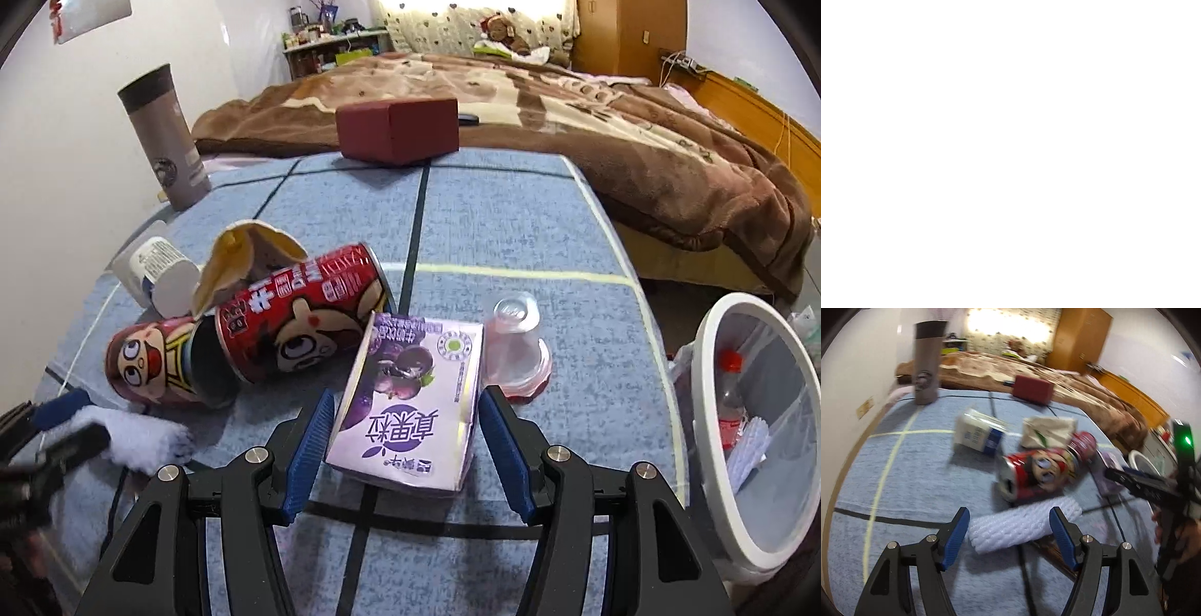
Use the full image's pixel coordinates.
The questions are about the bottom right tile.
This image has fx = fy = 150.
Tell me: the crushed paper cup at (1048, 430) or pixel (938, 496), which is nearer the camera?

pixel (938, 496)

Along the viewing direction, how far away is the white cup at (928, 363) (cm)?

19.9

Which is nearer to the camera, would you say: the white foam roll at (1022, 524) or the blue table at (904, 473)?

white foam roll

